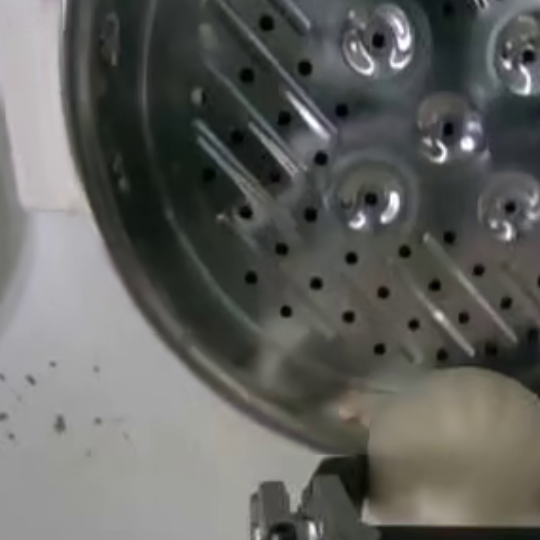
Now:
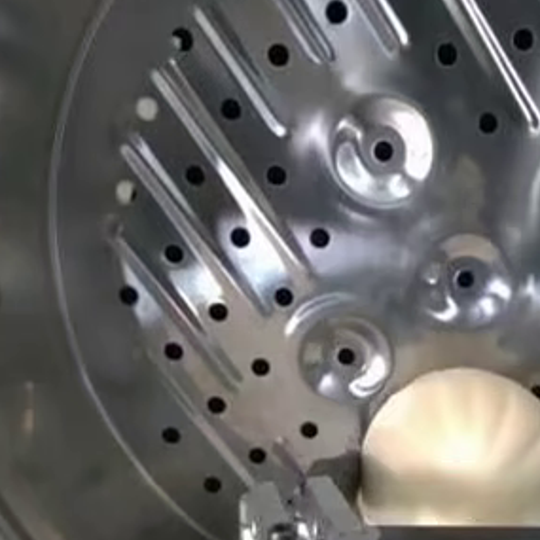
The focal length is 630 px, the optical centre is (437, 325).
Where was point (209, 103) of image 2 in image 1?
[250, 21]
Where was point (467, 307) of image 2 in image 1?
[453, 150]
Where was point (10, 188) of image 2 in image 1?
[125, 96]
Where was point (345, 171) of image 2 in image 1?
[353, 58]
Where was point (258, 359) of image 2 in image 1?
[308, 208]
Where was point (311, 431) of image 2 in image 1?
[353, 258]
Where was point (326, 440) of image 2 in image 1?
[364, 264]
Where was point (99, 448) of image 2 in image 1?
[205, 288]
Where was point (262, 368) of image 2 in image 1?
[311, 215]
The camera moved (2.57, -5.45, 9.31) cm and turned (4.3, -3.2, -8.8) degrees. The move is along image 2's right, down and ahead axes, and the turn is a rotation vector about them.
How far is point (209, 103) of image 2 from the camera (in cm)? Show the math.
Match in image 1: (250, 21)
Lens distortion: small
Without the rotation = (250, 21) rotated by (-4.3, 3.2, 8.8) degrees = (336, 60)
Shift in x = 336 - 209 = 127 px
Pixels from centre = 336 - 437 = -101 px
Depth = (focal length · move right - pixels from centre · move ahead) / shift = (630 · 2.57 - (-101) · 9.31) / 127 = (1619.1 - (-940.31)) / 127 = 2559.41 / 127 = 20.2 cm
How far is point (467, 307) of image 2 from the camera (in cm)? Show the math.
Match in image 1: (453, 150)
Lens distortion: small
Without the rotation = (453, 150) rotated by (-4.3, 3.2, 8.8) degrees = (510, 206)
Shift in y = 206 - 307 = -101 px
Pixels from centre = 206 - 325 = -119 px
Depth = (focal length · move down - pixels from centre · move ahead) / shift = (630 · (-5.45) - (-119) · 9.31) / (-101) = (-3433.5 - (-1107.89)) / (-101) = -2325.61 / (-101) = 23.0 cm
